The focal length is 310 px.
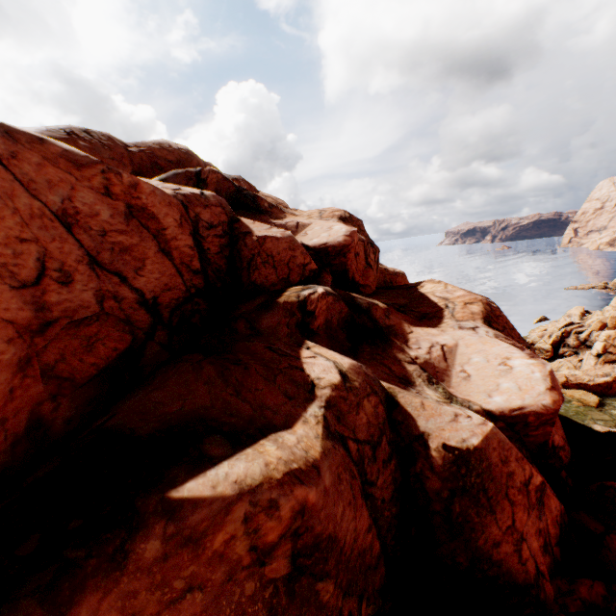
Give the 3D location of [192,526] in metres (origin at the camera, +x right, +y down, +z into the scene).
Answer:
(-2.20, 4.19, 5.89)

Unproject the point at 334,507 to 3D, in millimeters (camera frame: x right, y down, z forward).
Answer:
(688, 5188, 8000)

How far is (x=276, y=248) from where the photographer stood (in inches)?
792

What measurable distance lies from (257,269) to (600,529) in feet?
72.8

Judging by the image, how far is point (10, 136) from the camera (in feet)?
38.8

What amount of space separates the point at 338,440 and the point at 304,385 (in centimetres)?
242

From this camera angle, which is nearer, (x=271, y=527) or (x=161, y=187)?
(x=271, y=527)

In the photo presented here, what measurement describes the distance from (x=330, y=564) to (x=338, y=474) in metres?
2.00

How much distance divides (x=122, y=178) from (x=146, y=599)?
16.1 m

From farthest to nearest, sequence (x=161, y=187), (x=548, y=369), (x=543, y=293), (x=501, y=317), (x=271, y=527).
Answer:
(x=543, y=293) → (x=501, y=317) → (x=161, y=187) → (x=548, y=369) → (x=271, y=527)

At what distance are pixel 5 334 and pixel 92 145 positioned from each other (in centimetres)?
2023

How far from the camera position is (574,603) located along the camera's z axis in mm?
11234

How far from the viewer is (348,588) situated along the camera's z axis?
837 centimetres

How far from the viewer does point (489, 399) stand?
1534 cm

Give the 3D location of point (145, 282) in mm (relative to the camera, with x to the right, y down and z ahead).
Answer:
(-8034, -1264, 15258)

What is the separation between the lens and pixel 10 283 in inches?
388

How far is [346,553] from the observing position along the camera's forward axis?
8398 millimetres

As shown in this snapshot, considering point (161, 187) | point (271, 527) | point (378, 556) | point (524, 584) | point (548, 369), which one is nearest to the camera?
point (271, 527)

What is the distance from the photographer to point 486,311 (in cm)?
2173

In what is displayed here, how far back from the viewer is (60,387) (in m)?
10.1

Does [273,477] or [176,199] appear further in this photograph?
[176,199]

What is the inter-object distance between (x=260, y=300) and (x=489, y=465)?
12800 mm

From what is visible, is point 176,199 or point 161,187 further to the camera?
point 161,187
